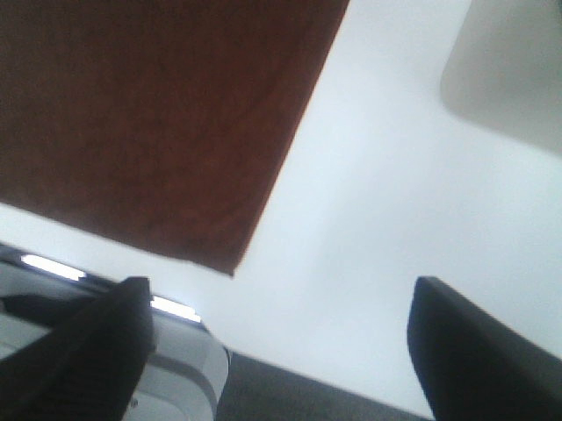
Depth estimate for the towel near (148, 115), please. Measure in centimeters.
about 38.7 centimeters
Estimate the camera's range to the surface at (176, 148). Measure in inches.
about 15.2 inches
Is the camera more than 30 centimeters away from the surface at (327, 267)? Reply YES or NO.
YES
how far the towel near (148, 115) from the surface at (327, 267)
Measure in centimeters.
about 20.7 centimeters
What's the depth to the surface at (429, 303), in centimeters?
about 10.7 centimeters
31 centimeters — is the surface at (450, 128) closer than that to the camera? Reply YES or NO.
NO
